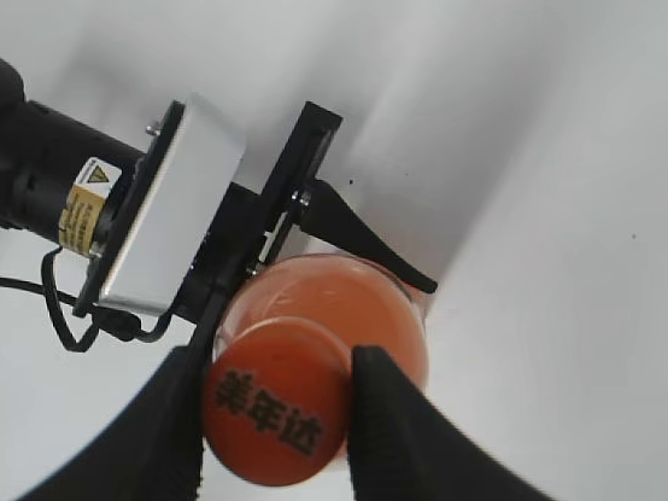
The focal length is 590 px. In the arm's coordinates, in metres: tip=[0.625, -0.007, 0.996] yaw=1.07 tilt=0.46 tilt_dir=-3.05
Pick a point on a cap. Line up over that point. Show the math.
Cap: at (276, 417)
Where the gripper would land: (278, 393)
Error right in the image ~ 0.003 m
Error up in the image ~ -0.001 m
Image right, in the arm's axes = (cos(yaw), sin(yaw)) = (cos(1.07), sin(1.07)) = (0.480, 0.877)
Image up, in the arm's axes = (-sin(yaw), cos(yaw)) = (-0.877, 0.480)
Move = error right * image right + error up * image up = 0.003 * (0.480, 0.877) + (-0.001) * (-0.877, 0.480) = (0.002, 0.002) m
Target = tip + move = (0.625, -0.007) + (0.002, 0.002) = (0.627, -0.005) m
Distance to move = sqrt(0.002**2 + 0.002**2) = 0.003 m
Lined up before moving (within 0.02 m)? 0.003 < 0.02, so yes
